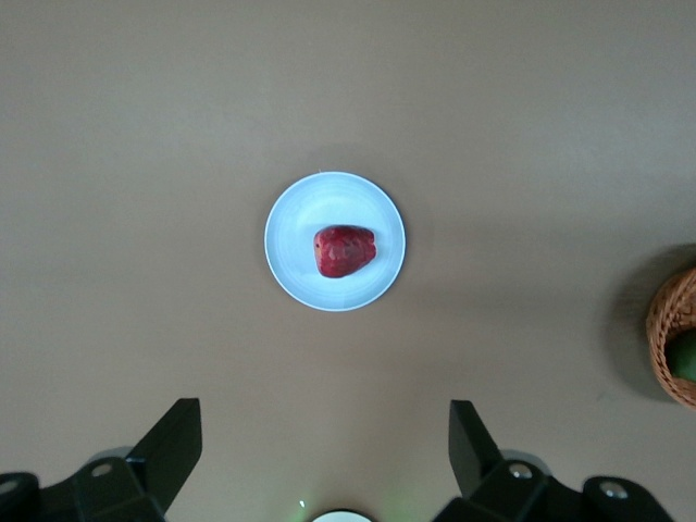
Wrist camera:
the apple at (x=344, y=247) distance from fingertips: 39.3 centimeters
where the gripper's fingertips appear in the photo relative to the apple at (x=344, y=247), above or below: below
